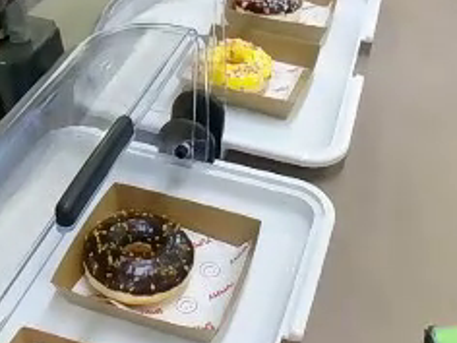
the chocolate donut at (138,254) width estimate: 4 inches.
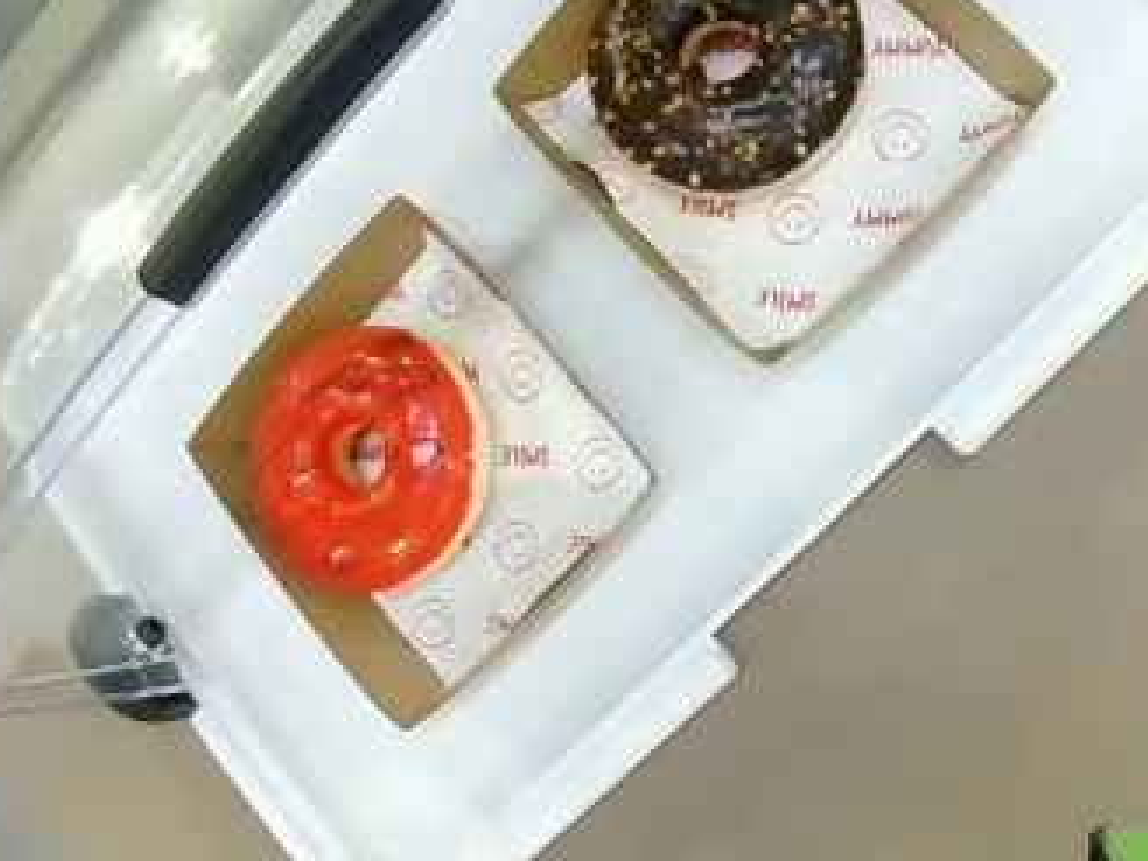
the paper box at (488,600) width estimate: 5 inches.
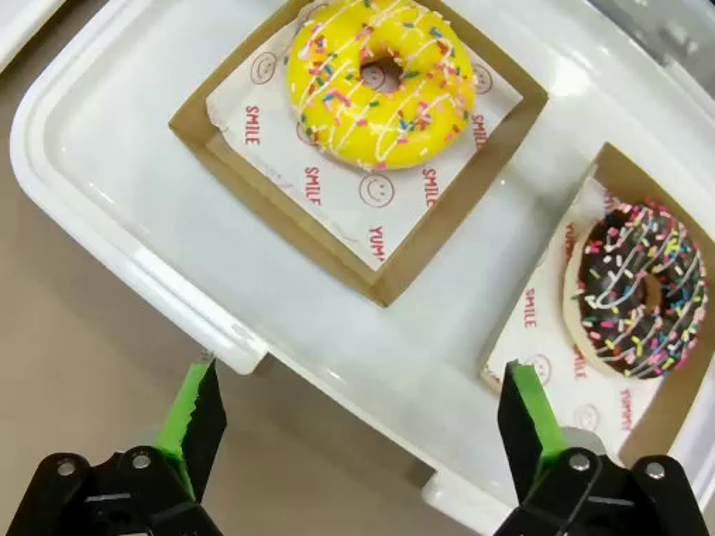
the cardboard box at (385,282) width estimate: 5 inches.
